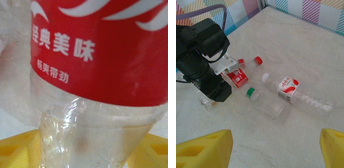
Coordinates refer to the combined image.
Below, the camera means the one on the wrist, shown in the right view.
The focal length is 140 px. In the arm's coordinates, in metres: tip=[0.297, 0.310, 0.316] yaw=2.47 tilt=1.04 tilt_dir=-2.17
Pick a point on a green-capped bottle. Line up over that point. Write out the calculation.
Green-capped bottle: at (265, 101)
Spot straight below the gripper: (290, 163)
Offset right in the picture ~ -0.058 m
Offset up in the picture ~ 0.149 m
Picture right, in the arm's axes = (cos(yaw), sin(yaw)) = (cos(2.47), sin(2.47)) = (-0.783, 0.622)
Picture up, in the arm's axes = (-sin(yaw), cos(yaw)) = (-0.622, -0.783)
Move = offset right * picture right + offset up * picture up = -0.058 * (-0.783, 0.622) + 0.149 * (-0.622, -0.783) = (-0.047, -0.153) m
Goal = tip + move = (0.297, 0.310) + (-0.047, -0.153) = (0.250, 0.157) m
Distance to move = sqrt((-0.047)**2 + (-0.153)**2) = 0.160 m
Lined up before the move (within 0.02 m)? 0.160 >= 0.02, so no
